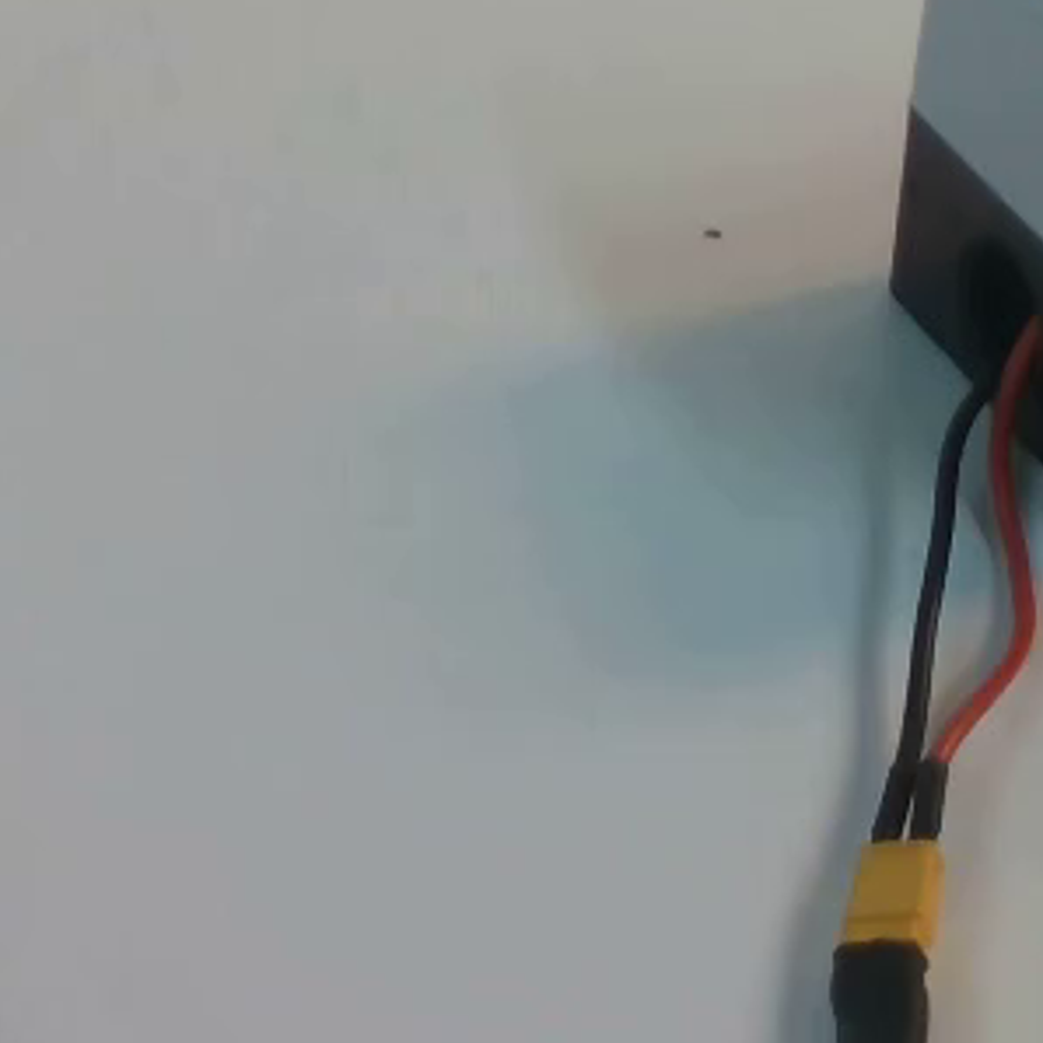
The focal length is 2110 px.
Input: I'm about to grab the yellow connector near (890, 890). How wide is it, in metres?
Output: approx. 0.011 m
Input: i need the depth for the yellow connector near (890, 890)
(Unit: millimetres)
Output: approx. 256 mm
